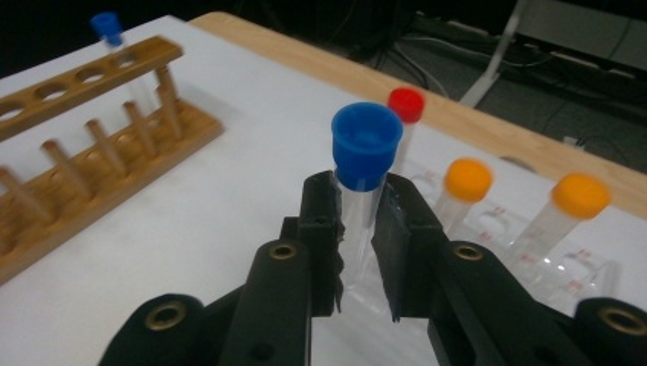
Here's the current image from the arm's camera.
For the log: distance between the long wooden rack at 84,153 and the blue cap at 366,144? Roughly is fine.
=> around 32 centimetres
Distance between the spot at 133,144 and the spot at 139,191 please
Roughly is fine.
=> around 5 centimetres
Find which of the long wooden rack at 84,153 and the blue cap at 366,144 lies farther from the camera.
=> the long wooden rack
